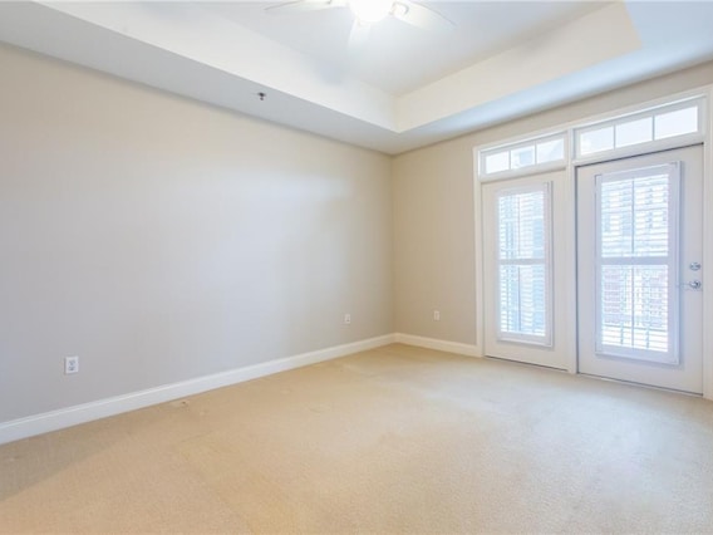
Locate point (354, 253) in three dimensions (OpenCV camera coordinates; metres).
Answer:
(-0.02, -0.18, 4.77)

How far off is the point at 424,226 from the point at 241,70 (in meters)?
2.77

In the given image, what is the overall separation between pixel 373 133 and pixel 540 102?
1702 mm

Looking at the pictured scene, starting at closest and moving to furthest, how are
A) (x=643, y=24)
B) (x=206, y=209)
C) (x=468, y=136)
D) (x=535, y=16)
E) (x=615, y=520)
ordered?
(x=615, y=520), (x=643, y=24), (x=535, y=16), (x=206, y=209), (x=468, y=136)

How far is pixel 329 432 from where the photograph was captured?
8.32ft

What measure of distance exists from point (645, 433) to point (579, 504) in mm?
1045

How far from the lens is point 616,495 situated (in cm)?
179

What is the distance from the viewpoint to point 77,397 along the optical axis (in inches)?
109

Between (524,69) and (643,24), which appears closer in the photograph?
(643,24)

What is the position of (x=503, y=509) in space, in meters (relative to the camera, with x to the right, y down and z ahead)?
(0.66, 1.07, 1.71)

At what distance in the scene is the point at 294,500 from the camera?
182 centimetres

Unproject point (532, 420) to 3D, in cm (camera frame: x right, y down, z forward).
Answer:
(121, 105, 265)

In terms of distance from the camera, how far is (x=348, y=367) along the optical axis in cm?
409

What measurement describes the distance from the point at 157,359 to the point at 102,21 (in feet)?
7.82

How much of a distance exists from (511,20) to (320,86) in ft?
5.39

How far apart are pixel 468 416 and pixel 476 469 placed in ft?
2.36

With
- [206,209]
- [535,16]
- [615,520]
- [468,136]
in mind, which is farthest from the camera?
[468,136]

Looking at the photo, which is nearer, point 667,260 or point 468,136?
point 667,260

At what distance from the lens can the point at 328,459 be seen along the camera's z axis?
219 centimetres

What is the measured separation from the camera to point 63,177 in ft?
8.99

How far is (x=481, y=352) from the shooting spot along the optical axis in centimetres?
437

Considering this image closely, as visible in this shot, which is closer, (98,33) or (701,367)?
(98,33)

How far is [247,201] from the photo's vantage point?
3.74 meters
